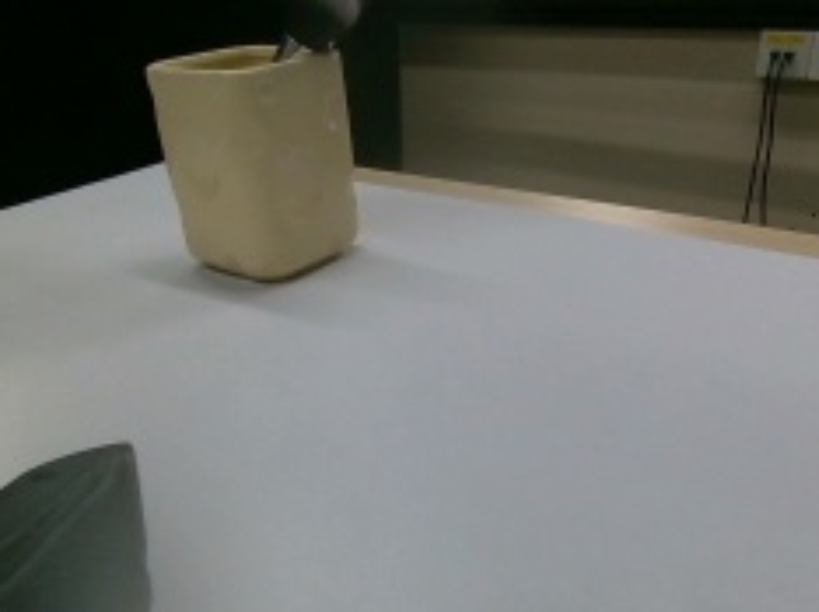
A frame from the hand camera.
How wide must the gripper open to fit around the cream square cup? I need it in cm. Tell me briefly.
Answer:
roughly 9.5 cm
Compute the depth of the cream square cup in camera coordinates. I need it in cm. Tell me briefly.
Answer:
Approximately 36.3 cm.
